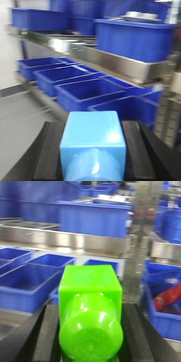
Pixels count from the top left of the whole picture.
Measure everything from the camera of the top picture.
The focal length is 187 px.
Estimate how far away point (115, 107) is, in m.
1.308
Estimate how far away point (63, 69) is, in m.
1.900
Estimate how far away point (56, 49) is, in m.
1.214
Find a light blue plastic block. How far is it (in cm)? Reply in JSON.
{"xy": [94, 130], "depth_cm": 9.8}
